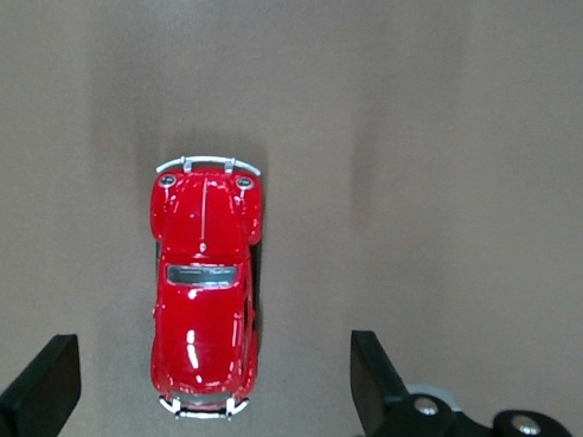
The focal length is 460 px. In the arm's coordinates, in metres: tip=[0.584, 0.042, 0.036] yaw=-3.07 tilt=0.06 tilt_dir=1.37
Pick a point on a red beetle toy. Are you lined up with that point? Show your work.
Red beetle toy: pixel (203, 287)
Going straight down, the gripper lands at: (219, 329)
Offset right in the picture ~ -0.006 m
Offset up in the picture ~ 0.016 m
Picture right, in the arm's axes = (cos(yaw), sin(yaw)) = (cos(-3.07), sin(-3.07)) = (-0.997, -0.072)
Picture up, in the arm's axes = (-sin(yaw), cos(yaw)) = (0.072, -0.997)
Move = offset right * picture right + offset up * picture up = -0.006 * (-0.997, -0.072) + 0.016 * (0.072, -0.997) = (0.007, -0.016) m
New position = tip + move = (0.584, 0.042) + (0.007, -0.016) = (0.591, 0.026) m
Length of the move = sqrt(0.007**2 + (-0.016)**2) = 0.017 m
Lined up (within 0.02 m)? 0.017 < 0.02, so yes
